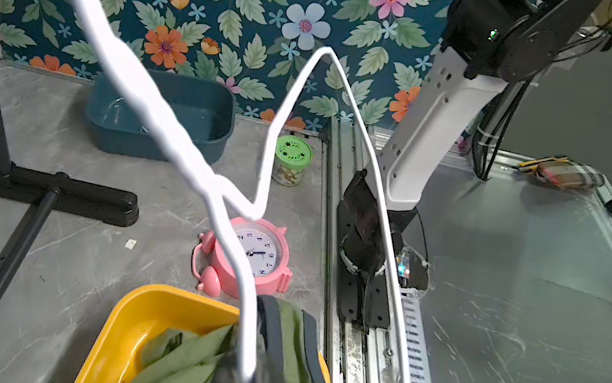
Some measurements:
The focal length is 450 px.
Tell me how far into the scene the point at (30, 200) sits, measured from the camera.
That's 62.1 centimeters.
dist the point at (30, 200) to the point at (350, 172)?
Roughly 53.9 centimeters in a straight line.
More than 100 centimeters between the camera and the point at (554, 329)? True or false?
false
Estimate the real-world distance between the point at (207, 5) and the point at (554, 329).
Approximately 75.7 centimeters.
The point at (325, 93) is further than the point at (256, 0) by how much?
My estimate is 13.3 centimeters.
